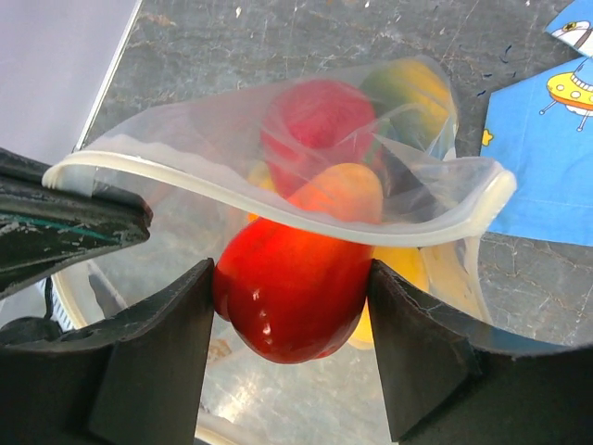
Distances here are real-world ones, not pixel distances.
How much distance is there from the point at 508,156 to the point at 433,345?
239 mm

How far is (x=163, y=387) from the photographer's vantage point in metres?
0.083

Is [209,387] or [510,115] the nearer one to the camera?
[510,115]

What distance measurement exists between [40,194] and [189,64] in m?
0.360

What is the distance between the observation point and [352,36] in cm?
32.0

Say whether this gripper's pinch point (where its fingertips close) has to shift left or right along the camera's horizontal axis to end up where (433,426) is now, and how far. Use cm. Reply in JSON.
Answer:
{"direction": "right", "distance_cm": 3.1}

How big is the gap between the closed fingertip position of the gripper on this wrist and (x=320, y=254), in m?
0.029

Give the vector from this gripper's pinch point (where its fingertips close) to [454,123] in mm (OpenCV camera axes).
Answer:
(125, -95, 131)

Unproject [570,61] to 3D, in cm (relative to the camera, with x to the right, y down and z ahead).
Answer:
(18.8, -11.1, 24.6)

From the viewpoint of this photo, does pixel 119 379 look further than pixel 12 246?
No

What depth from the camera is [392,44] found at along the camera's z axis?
0.304 m

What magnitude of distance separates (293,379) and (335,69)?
0.297 metres

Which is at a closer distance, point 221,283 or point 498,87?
point 221,283

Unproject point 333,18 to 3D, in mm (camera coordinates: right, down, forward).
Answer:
(34, -188, 329)

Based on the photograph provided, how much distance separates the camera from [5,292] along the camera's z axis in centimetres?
11.9

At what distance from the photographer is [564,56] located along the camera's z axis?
248 mm

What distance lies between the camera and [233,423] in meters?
0.388

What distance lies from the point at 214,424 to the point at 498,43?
0.451 meters

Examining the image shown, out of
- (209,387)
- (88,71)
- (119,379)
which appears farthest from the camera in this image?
(88,71)

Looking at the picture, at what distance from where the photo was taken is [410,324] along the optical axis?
8.8 cm

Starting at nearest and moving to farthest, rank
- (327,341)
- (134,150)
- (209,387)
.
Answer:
(134,150)
(327,341)
(209,387)

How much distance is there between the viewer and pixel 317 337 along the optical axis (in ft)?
0.401

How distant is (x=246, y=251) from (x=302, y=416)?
28.5 cm

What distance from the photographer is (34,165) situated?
0.353 feet

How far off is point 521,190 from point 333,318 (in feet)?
0.688

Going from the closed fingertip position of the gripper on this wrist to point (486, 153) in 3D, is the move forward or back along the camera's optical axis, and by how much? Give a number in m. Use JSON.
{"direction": "forward", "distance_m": 0.120}

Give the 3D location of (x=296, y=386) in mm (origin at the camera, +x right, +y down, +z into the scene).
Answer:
(1, 158, 351)
